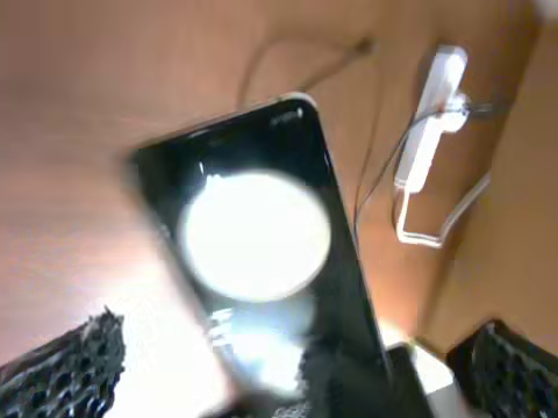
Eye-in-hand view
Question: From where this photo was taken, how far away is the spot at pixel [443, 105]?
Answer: The distance between the lens and the spot at pixel [443, 105] is 52 centimeters.

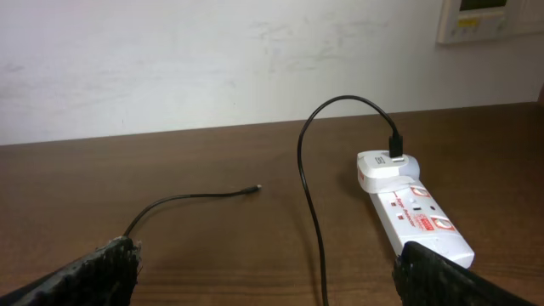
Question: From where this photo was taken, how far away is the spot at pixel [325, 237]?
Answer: The distance between the lens and the spot at pixel [325, 237] is 32 centimeters.

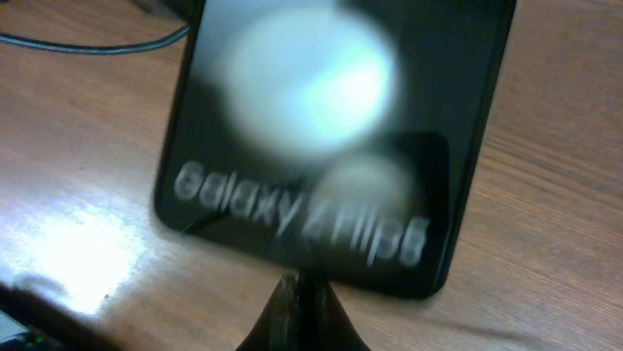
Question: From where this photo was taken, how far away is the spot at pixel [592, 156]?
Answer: The distance between the lens and the spot at pixel [592, 156] is 27 centimeters.

